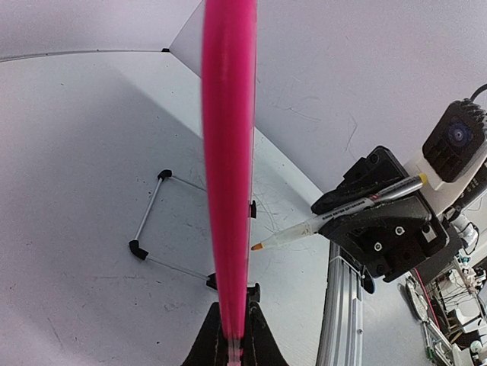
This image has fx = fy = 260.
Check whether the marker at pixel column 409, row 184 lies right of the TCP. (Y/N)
Y
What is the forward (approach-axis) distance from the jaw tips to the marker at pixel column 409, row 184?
7.7 centimeters along the approach axis.
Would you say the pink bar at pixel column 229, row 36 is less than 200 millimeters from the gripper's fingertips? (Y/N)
Y
